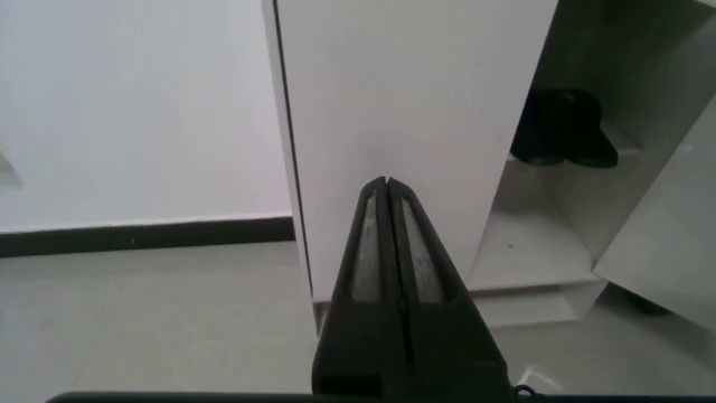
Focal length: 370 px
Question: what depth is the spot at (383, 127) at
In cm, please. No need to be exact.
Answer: About 33 cm from the camera.

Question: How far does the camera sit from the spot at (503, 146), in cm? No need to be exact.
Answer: Somewhere near 37 cm.

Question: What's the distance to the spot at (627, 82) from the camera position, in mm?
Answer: Around 484 mm.

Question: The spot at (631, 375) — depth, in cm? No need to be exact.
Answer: 58 cm from the camera.

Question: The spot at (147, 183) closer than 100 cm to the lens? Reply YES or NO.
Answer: YES

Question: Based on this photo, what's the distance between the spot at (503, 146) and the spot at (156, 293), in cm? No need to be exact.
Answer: About 64 cm.

